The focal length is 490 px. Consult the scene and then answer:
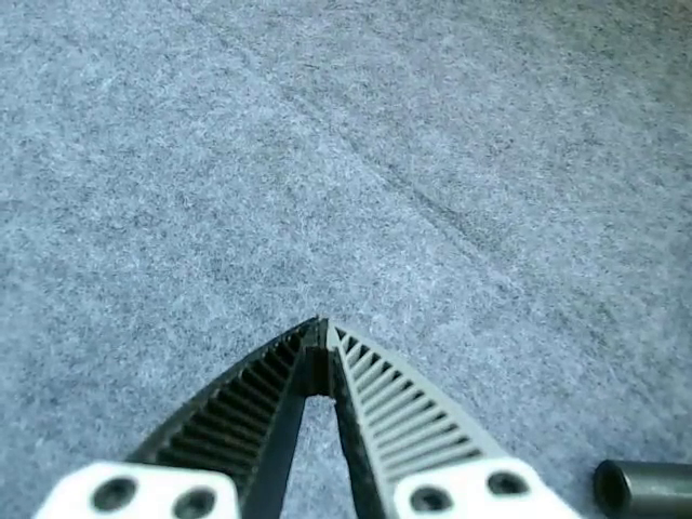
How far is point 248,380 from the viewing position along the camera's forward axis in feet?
0.337

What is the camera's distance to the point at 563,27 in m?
0.243

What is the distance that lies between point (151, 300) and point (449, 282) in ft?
0.335

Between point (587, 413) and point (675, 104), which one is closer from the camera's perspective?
point (587, 413)

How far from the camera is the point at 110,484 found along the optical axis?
0.232 ft

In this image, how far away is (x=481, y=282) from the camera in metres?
0.178

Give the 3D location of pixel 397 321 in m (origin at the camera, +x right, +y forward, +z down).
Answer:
(0.018, 0.167, 0.021)

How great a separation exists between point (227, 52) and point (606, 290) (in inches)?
7.04

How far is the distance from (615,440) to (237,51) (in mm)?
205

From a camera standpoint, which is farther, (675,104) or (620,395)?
(675,104)

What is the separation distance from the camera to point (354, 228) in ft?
0.590

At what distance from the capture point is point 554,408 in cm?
16.2

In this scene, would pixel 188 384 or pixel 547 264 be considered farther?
pixel 547 264

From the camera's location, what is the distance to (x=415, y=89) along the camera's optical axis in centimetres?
21.2

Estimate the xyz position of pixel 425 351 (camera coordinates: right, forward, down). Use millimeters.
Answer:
(27, 163, 31)

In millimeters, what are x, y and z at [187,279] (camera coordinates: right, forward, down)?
(-53, 164, 7)

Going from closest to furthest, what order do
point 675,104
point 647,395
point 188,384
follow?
1. point 188,384
2. point 647,395
3. point 675,104

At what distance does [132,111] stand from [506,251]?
152 millimetres

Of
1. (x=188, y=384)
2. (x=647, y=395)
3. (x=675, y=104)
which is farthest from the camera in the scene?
(x=675, y=104)

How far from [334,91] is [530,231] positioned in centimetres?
9.8

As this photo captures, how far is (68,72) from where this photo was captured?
0.191m

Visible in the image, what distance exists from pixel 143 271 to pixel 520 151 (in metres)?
0.156

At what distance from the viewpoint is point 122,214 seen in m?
0.170
